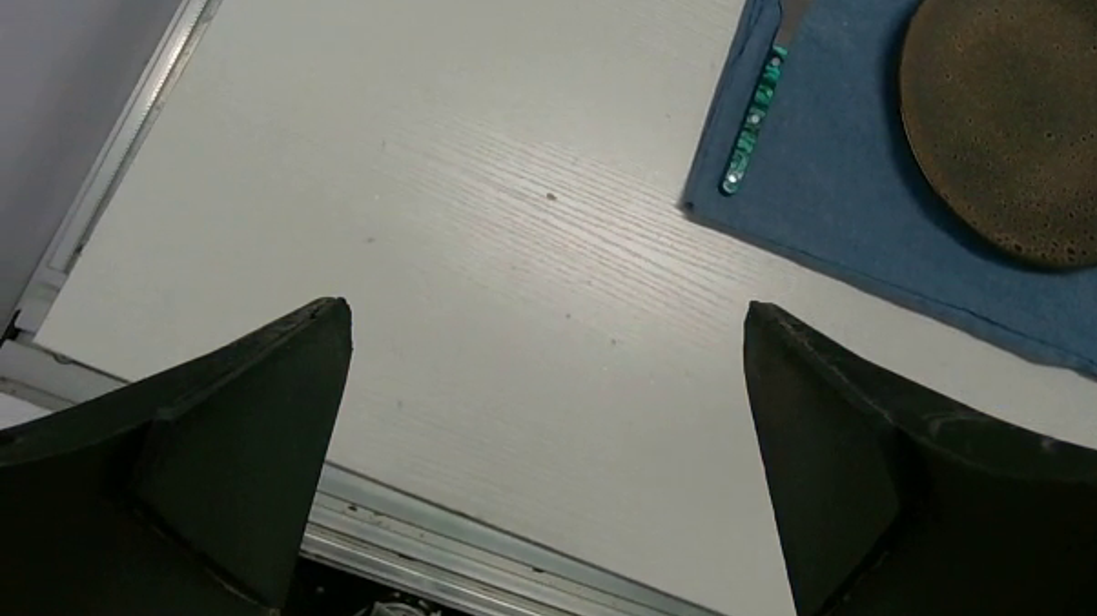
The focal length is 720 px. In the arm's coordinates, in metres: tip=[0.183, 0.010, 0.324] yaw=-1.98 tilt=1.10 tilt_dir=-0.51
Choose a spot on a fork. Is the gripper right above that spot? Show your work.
Fork: pixel (762, 95)
Where the gripper would land: (468, 360)
Error right in the picture ≈ 0.199 m
Error up in the picture ≈ 0.188 m
Picture right, in the arm's axes = (cos(yaw), sin(yaw)) = (cos(-1.98), sin(-1.98)) = (-0.398, -0.917)
Picture up, in the arm's axes = (-sin(yaw), cos(yaw)) = (0.917, -0.398)
Move = error right × picture right + error up × picture up = 0.199 × (-0.398, -0.917) + 0.188 × (0.917, -0.398) = (0.093, -0.257) m
Target = tip + move = (0.183, 0.010) + (0.093, -0.257) = (0.276, -0.247) m
Distance to move = √(0.093² + (-0.257)²) = 0.273 m
Lined up (within 0.02 m)? 0.273 ≥ 0.02, so no
